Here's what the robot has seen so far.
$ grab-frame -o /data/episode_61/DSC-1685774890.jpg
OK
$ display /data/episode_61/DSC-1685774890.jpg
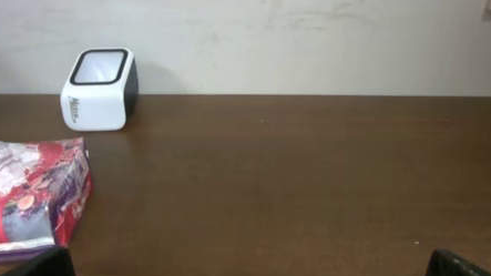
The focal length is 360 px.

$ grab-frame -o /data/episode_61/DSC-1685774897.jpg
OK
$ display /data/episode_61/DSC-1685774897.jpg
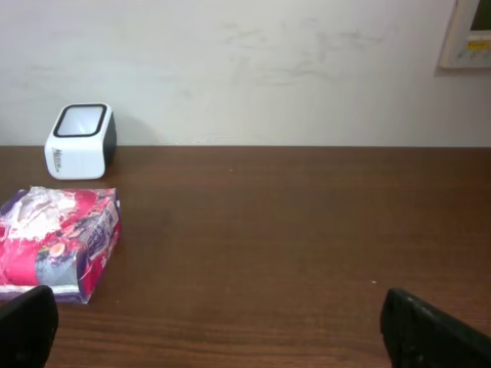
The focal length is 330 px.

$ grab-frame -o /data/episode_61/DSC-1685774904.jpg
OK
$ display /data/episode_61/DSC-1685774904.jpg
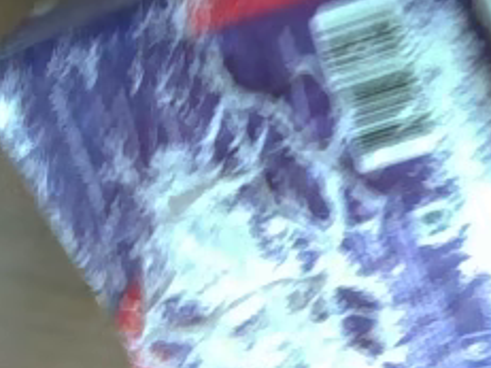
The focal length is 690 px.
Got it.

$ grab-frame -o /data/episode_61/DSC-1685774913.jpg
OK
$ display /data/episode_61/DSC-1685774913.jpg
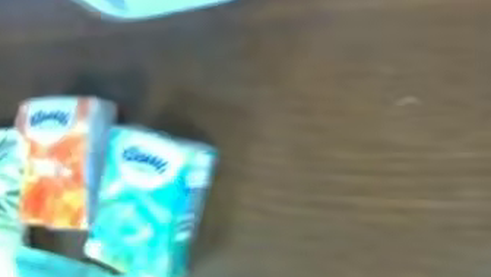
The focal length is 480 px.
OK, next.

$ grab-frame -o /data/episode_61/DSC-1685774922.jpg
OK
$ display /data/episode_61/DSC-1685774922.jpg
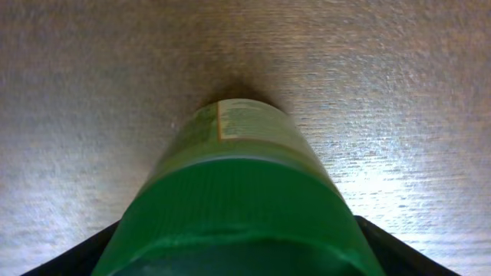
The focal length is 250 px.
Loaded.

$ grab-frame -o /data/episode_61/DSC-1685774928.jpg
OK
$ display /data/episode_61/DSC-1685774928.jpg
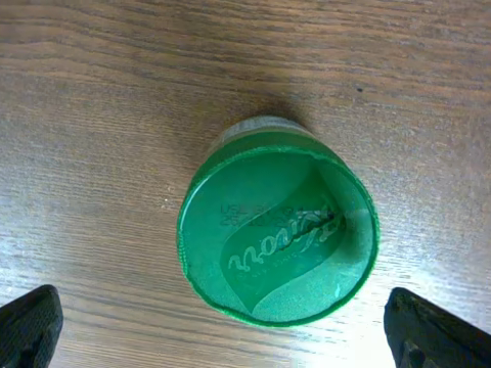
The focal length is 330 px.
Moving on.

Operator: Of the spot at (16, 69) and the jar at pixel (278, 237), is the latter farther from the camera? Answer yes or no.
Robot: no
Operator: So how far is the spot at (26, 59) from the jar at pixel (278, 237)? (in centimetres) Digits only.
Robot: 16.5
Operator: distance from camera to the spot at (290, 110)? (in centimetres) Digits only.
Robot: 17.8
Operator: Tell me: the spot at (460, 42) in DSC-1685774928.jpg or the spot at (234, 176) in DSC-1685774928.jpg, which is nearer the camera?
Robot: spot at (234, 176) in DSC-1685774928.jpg
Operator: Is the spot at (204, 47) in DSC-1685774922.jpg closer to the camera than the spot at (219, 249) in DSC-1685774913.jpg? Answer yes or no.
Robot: yes
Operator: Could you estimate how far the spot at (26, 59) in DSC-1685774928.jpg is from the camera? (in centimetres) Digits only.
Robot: 17.0
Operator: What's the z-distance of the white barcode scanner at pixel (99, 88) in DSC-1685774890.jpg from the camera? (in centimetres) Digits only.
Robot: 50.4
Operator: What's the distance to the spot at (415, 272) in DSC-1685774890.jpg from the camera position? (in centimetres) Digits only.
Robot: 29.8
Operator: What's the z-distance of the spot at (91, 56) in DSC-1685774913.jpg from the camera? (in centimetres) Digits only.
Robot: 29.3
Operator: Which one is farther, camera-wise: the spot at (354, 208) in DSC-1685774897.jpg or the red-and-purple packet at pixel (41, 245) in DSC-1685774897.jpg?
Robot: spot at (354, 208) in DSC-1685774897.jpg
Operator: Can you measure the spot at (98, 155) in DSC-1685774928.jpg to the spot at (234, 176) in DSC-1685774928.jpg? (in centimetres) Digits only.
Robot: 11.6
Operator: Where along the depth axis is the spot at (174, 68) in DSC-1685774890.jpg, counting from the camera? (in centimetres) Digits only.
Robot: 62.1
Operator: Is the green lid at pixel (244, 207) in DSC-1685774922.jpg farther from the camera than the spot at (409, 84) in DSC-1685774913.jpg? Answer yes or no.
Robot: no
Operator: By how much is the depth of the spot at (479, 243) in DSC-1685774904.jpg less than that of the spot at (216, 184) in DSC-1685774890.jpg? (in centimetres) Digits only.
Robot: 27.0
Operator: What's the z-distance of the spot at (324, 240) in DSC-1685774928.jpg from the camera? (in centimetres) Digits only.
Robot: 11.2
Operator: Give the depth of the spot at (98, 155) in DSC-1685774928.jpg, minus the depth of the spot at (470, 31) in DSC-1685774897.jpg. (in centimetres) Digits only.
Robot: -35.7
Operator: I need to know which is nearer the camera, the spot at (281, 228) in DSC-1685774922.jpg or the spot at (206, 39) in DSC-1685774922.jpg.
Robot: spot at (281, 228) in DSC-1685774922.jpg
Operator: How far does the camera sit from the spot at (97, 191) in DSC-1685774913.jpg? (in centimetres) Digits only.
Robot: 26.5
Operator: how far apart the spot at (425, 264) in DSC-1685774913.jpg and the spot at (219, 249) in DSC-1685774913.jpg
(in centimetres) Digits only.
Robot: 10.4
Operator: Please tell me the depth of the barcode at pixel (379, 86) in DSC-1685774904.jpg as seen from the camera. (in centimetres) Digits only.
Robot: 13.2
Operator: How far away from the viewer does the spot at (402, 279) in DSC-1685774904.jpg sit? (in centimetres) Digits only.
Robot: 14.6
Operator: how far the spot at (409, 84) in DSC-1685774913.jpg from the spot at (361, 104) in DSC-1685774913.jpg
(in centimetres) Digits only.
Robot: 2.4
